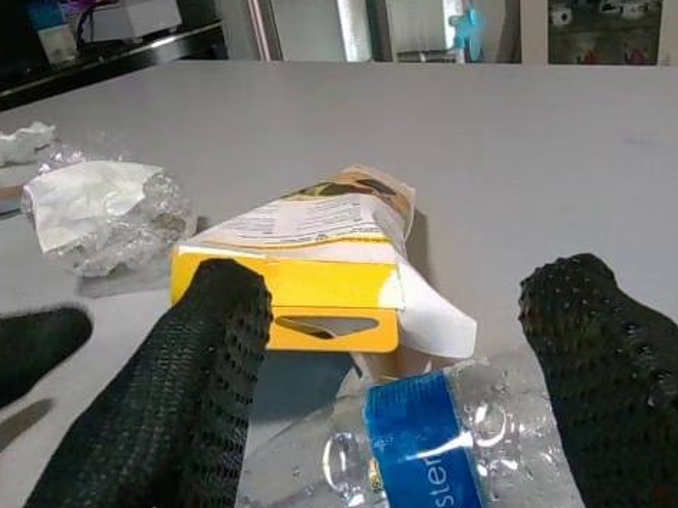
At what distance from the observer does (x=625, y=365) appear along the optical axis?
71 millimetres

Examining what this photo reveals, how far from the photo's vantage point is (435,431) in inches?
5.89

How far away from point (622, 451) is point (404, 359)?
0.158 m

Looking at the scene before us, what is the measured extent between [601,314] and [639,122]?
15.29 inches

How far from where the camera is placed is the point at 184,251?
8.31 inches

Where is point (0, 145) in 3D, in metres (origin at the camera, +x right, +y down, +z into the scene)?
(-0.359, -0.115, 0.620)

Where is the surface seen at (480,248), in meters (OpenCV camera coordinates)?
(0.074, -0.003, 0.301)

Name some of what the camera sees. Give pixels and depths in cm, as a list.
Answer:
- blue label (433, 471): 14.6 cm

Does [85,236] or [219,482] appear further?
[85,236]

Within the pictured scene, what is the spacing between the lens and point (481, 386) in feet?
0.526

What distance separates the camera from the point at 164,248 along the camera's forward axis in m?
0.347

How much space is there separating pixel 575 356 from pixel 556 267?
17mm

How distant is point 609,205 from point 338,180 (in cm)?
15.0

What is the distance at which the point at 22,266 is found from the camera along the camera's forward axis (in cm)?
39.5

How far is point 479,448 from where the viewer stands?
15.0 centimetres

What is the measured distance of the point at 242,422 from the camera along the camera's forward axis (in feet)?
0.278

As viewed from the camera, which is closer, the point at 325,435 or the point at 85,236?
the point at 325,435

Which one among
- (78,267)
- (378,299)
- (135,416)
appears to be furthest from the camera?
(78,267)
